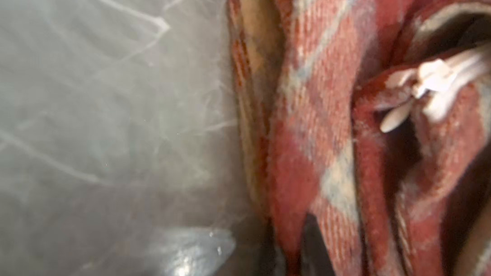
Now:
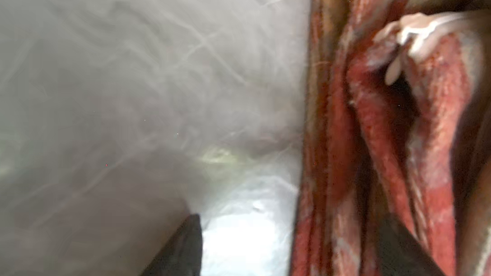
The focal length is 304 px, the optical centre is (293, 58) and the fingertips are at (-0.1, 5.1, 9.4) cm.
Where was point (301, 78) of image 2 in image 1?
[204, 150]
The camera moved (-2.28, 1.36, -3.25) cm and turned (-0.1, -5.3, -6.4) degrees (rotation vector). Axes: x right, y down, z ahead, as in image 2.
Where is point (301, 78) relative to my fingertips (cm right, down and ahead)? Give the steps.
Match in image 1: (204, 150)
Lens distortion: small
Corrected for the turn = (204, 150) rotated by (0.1, 5.3, 6.4) degrees = (224, 139)
Parallax in x = 224 - 301 = -77 px
Pixels from centre = 224 - 293 = -69 px
Depth = (focal length × move right - pixels from centre × move ahead) / parallax = (304 × (-2.28) - (-69) × (-3.25)) / (-77) = (-693.12 - 224.25) / (-77) = -917.37 / (-77) = 11.9 cm
Right of the camera = (x - centre x) × depth / focal length = (301 - 293) × 11.9 / 304 = 0.3 cm
Down from the camera = (y - centre y) × depth / focal length = (78 - 58) × 11.9 / 304 = 0.8 cm
Offset = (right, down, depth) - fingertips = (0.3, 0.8, 11.9) - (-0.1, 5.1, 9.4) = (0.4, -4.3, 2.5) cm
Between the fingers? no
